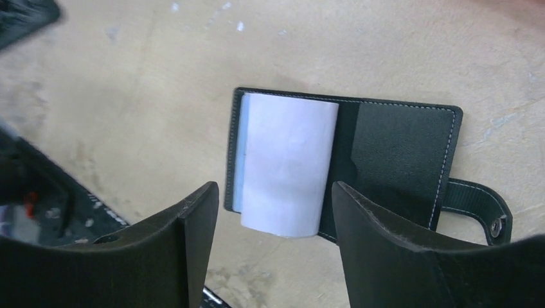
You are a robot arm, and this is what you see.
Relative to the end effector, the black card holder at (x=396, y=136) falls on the right.
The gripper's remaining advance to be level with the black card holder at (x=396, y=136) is 0.035 m.
